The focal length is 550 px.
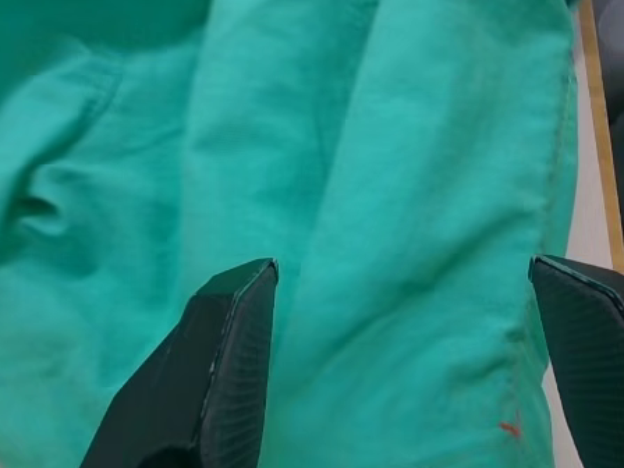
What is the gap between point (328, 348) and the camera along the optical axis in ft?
0.40

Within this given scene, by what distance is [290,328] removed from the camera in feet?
0.41

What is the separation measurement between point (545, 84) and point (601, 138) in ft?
0.24

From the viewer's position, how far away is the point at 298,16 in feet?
0.54

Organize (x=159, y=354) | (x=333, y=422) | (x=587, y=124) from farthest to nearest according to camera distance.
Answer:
(x=587, y=124)
(x=333, y=422)
(x=159, y=354)

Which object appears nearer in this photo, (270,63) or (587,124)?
(270,63)

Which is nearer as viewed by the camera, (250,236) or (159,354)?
(159,354)

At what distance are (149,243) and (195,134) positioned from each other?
0.107ft

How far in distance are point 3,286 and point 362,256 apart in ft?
0.31

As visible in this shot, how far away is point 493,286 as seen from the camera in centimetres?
13.0

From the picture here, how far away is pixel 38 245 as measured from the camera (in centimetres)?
15.1

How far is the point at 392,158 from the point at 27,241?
10.0cm

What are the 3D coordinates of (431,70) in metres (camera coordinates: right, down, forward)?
(0.034, -0.047, 0.154)

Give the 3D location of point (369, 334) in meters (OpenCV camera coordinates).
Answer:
(0.013, 0.023, 0.124)

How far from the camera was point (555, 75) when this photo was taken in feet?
0.50

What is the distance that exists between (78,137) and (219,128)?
0.05 meters

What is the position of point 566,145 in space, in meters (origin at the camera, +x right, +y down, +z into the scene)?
(0.080, -0.028, 0.168)

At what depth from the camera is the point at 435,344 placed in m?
0.12

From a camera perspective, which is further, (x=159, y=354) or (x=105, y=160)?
(x=105, y=160)

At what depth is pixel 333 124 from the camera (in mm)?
150

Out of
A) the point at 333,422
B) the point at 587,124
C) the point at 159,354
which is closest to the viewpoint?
the point at 159,354

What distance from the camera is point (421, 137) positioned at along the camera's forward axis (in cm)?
14.7

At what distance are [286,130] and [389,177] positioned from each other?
30mm
